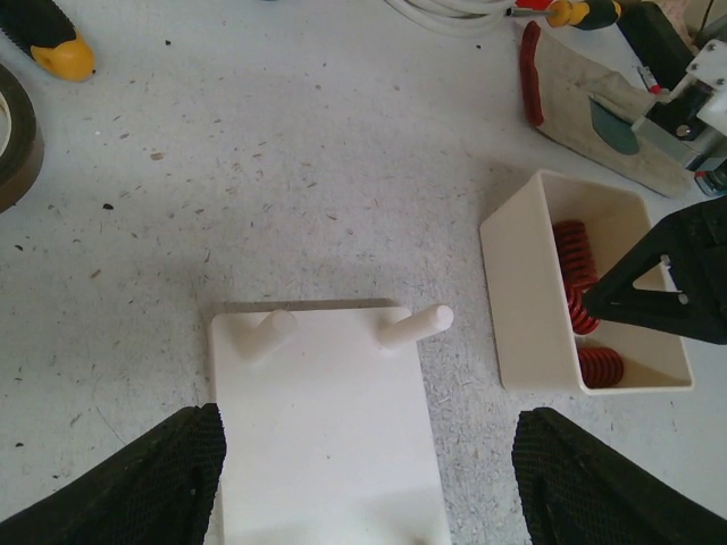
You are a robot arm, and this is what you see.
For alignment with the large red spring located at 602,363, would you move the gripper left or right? right
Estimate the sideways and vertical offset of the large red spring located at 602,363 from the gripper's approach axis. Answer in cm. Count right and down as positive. [16.5, 12.2]
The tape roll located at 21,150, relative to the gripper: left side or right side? left
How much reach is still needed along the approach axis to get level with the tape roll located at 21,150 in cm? 14.1
